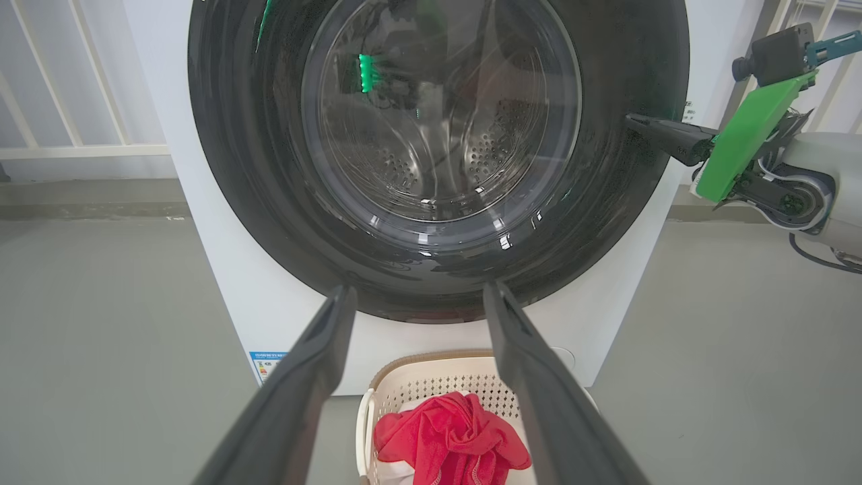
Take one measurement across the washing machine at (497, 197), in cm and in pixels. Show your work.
Real span ≈ 59.6 cm
Endpoints: (186, 197), (672, 197)
Span in the image = 672 - 186 = 486 px
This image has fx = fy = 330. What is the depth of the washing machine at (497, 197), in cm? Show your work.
Distance from the camera = focal length · real span / span in the image = 330 · 59.6 / 486 = 40.5 cm
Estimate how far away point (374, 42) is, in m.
0.331
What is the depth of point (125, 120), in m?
1.250
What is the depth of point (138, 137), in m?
1.284
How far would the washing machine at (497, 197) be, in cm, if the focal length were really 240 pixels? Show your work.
Distance from the camera = focal length · real span / span in the image = 240 · 59.6 / 486 = 29.4 cm
